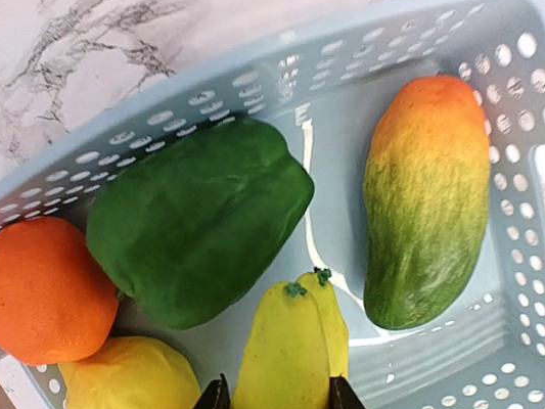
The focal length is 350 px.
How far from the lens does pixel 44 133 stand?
0.175 meters

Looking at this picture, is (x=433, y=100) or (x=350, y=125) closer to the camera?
(x=433, y=100)

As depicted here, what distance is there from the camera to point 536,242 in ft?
0.449

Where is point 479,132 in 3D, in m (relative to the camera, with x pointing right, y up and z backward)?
(0.085, 0.030, -0.123)

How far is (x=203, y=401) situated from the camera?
0.251ft

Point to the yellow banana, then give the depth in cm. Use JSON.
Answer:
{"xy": [284, 356], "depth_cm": 7.9}

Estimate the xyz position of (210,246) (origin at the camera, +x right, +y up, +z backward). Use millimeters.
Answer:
(-21, -15, -117)

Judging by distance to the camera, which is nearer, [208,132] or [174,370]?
[208,132]

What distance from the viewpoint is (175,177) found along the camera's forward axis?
4.60 inches

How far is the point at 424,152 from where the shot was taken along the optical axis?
0.126 m

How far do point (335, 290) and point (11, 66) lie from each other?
24.7 cm

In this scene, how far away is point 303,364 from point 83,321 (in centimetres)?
10.2

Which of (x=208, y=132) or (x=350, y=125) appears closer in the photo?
(x=208, y=132)

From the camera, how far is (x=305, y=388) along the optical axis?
7.6cm

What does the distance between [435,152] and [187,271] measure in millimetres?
103

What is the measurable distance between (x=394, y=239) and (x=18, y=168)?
14.4 cm

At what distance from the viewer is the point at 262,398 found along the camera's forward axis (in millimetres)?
75

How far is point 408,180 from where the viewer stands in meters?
0.129
